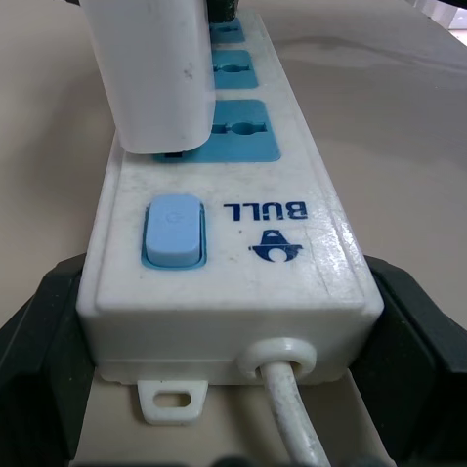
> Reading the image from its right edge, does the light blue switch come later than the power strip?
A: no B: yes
B
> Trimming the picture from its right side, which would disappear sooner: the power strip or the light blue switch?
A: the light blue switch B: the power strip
B
